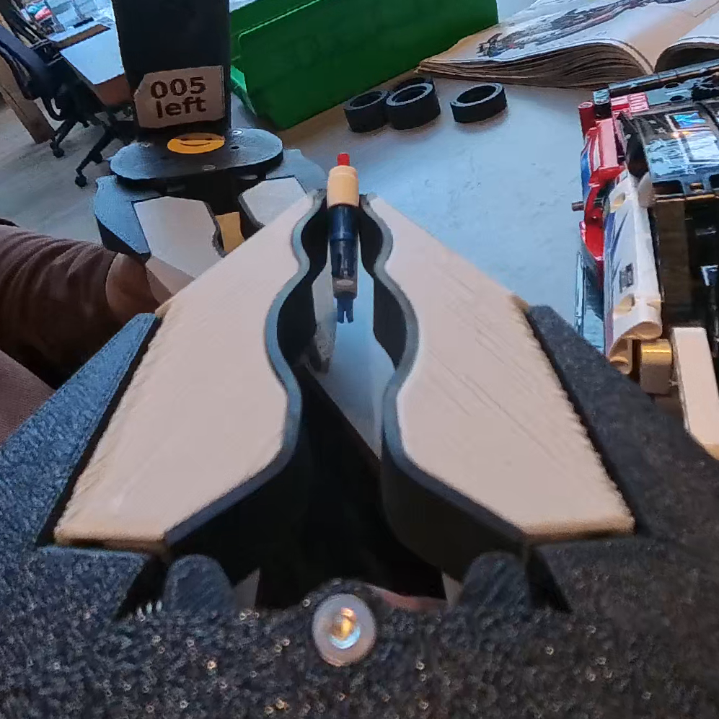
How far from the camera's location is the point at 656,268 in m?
0.187

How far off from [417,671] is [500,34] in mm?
594

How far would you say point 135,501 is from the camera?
2.75 inches

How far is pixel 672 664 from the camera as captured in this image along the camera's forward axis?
2.32 inches

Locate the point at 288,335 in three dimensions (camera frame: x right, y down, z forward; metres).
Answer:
(-0.012, -0.005, 0.099)

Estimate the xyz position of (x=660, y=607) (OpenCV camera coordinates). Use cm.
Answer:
(2.9, 2.3, 6.3)

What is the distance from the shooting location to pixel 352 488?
0.782 feet

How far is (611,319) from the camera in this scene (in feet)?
0.625

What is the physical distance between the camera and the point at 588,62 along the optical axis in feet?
1.269

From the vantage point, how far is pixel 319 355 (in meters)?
0.207

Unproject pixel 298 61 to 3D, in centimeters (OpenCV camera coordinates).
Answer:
(-5.9, -29.1, 51.5)

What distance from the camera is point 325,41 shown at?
0.511 m

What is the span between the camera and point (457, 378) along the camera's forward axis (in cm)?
8.5
